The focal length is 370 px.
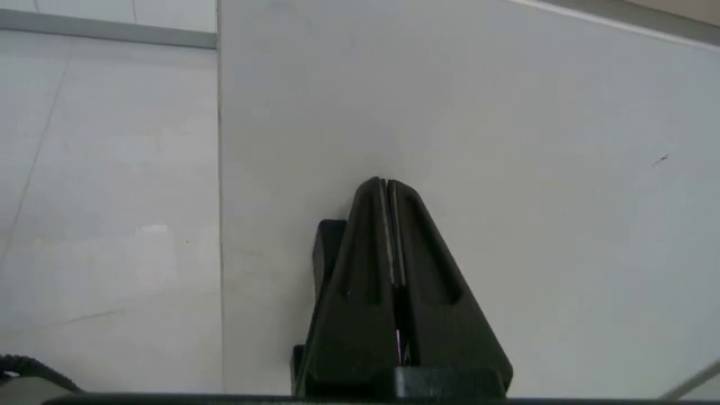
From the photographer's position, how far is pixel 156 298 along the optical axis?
2.774 ft

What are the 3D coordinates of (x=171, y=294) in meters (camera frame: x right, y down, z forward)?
(-0.446, 0.212, 0.864)

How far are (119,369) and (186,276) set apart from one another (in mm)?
250

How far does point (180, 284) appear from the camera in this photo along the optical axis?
35.07 inches

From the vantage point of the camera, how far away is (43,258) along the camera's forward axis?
0.849 metres

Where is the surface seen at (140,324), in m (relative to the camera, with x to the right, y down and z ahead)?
(-0.475, 0.259, 0.787)

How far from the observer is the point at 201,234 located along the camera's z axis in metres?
1.015

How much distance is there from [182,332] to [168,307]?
7.8 cm

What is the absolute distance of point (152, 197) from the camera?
1.024 metres

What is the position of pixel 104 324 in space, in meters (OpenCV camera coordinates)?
(-0.541, 0.253, 0.768)

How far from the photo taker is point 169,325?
31.57 inches

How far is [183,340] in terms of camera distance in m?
0.784

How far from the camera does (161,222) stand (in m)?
1.008

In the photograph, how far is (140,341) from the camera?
760 mm

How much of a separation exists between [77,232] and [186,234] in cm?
25.7
